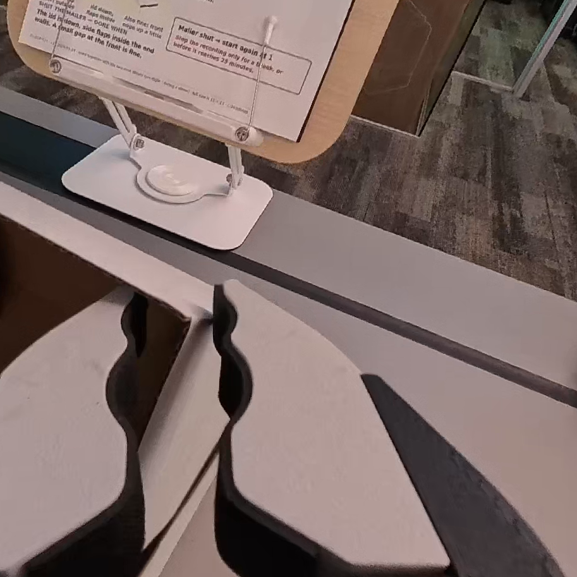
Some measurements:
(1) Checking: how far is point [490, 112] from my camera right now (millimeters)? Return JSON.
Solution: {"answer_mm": 3449}
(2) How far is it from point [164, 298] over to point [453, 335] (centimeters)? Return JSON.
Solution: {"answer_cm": 47.8}
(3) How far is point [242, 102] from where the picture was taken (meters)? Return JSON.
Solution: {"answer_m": 0.452}
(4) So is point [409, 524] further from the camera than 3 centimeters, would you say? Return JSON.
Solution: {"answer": true}
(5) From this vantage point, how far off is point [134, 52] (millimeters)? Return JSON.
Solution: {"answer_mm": 453}
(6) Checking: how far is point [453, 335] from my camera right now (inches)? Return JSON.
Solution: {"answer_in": 21.9}
